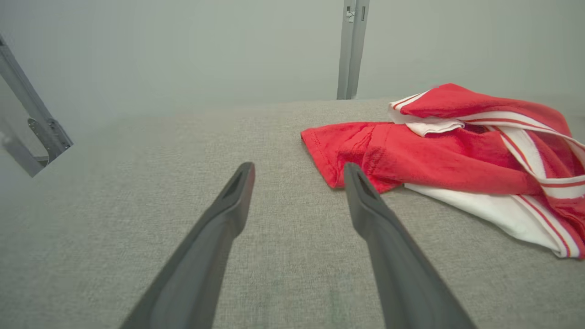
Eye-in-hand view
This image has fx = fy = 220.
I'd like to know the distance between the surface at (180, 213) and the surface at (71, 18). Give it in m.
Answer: 0.653
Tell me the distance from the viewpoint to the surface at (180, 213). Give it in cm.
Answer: 20.4
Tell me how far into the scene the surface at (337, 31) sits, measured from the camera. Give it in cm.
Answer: 58.3
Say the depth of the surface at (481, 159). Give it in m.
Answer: 0.218
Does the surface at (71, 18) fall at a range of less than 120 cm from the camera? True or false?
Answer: true
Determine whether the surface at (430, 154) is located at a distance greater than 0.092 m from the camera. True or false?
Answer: true
